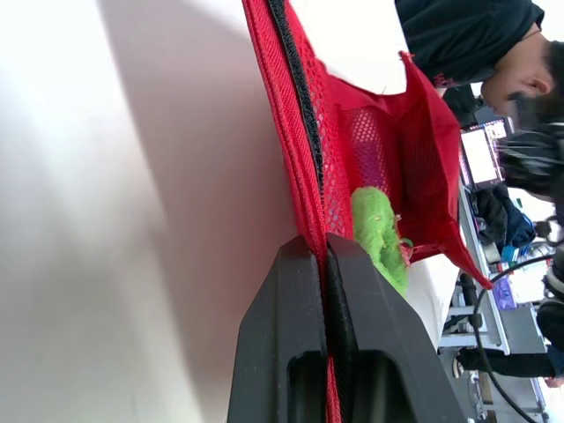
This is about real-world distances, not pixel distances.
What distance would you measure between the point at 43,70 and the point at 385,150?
0.19 m

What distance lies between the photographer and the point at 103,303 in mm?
94

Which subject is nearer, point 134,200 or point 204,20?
point 134,200

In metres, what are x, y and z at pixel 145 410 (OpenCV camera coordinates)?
(-0.040, 0.056, 0.097)

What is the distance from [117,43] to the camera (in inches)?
4.62

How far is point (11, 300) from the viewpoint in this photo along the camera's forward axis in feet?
0.26

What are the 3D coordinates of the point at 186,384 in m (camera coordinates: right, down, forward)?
(-0.031, 0.055, 0.110)

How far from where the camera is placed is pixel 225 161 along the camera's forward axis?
14.8 cm

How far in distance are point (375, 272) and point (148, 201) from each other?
0.08 meters

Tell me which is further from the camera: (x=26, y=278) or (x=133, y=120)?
(x=133, y=120)

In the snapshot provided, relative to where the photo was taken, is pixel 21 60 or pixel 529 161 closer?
pixel 21 60

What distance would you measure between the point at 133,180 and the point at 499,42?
3.640 ft

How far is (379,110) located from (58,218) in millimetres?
203

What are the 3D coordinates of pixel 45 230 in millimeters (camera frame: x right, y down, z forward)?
(-61, 4, 86)

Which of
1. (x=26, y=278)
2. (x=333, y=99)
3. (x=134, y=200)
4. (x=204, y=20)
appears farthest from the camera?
(x=333, y=99)

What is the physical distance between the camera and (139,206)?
11.0cm

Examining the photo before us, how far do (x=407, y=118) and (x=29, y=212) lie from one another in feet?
0.71

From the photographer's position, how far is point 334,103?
8.92 inches

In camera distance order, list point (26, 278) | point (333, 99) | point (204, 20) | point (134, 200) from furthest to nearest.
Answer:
1. point (333, 99)
2. point (204, 20)
3. point (134, 200)
4. point (26, 278)

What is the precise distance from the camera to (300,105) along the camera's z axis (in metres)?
0.10

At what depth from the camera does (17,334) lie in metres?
0.08

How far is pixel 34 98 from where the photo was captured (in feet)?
0.30

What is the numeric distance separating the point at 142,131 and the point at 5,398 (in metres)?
0.08
